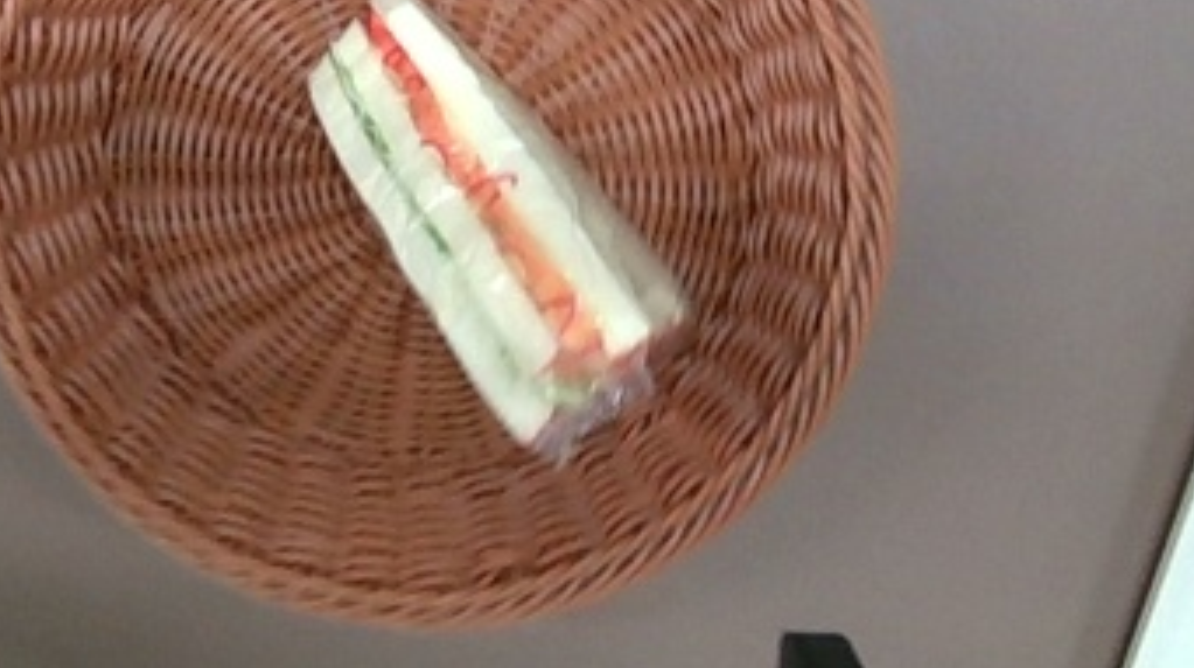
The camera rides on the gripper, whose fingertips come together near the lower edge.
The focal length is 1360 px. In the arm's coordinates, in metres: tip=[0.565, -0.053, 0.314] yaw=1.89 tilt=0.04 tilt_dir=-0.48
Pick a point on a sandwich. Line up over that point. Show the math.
Sandwich: at (488, 215)
Going straight down, the gripper lands at: (464, 256)
Error right in the image ≈ 0.007 m
Error up in the image ≈ 0.010 m
Image right, in the arm's axes = (cos(yaw), sin(yaw)) = (cos(1.89), sin(1.89)) = (-0.314, 0.949)
Image up, in the arm's axes = (-sin(yaw), cos(yaw)) = (-0.949, -0.314)
Move = error right × image right + error up × image up = 0.007 × (-0.314, 0.949) + 0.010 × (-0.949, -0.314) = (-0.012, 0.004) m
Goal = tip + move = (0.565, -0.053) + (-0.012, 0.004) = (0.553, -0.049) m
Distance to move = √((-0.012)² + 0.004²) = 0.013 m
Lined up before moving (within 0.02 m)? 0.013 < 0.02, so yes
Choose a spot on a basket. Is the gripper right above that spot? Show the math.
Basket: at (134, 414)
Going straight down, the gripper lands at: (464, 256)
Error right in the image ≈ -0.116 m
Error up in the image ≈ -0.070 m
Image right, in the arm's axes = (cos(yaw), sin(yaw)) = (cos(1.89), sin(1.89)) = (-0.314, 0.949)
Image up, in the arm's axes = (-sin(yaw), cos(yaw)) = (-0.949, -0.314)
Move = error right × image right + error up × image up = -0.116 × (-0.314, 0.949) + (-0.070) × (-0.949, -0.314) = (0.103, -0.088) m
Goal = tip + move = (0.565, -0.053) + (0.103, -0.088) = (0.668, -0.141) m
Distance to move = √(0.103² + (-0.088)²) = 0.135 m
Lined up (within 0.02 m)? 0.135 ≥ 0.02, so no
